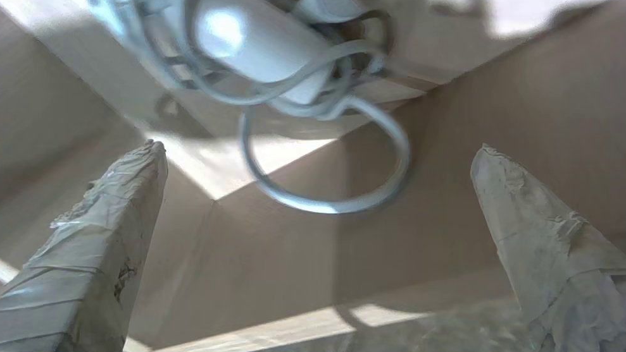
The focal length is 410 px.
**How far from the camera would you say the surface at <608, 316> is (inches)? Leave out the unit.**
2.7

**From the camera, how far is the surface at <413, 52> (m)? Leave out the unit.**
0.192

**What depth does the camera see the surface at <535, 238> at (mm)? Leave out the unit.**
88

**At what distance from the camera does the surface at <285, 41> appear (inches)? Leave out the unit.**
7.0

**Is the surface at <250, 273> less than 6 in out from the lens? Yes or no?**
no

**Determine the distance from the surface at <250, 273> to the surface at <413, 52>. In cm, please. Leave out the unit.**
13.6

